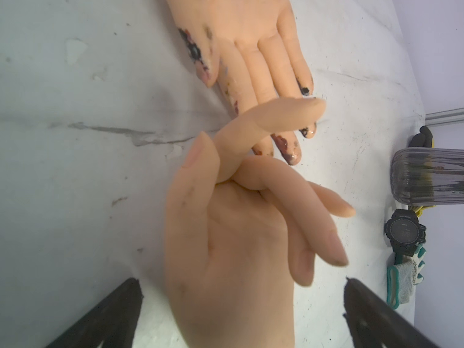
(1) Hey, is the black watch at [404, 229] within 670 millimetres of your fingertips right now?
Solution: yep
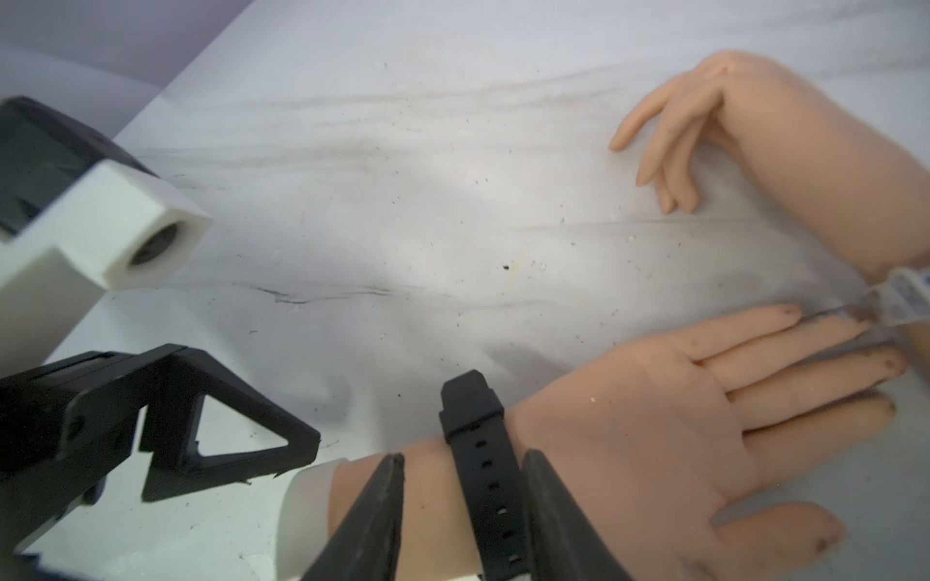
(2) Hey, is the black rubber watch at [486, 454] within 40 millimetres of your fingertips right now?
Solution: yep
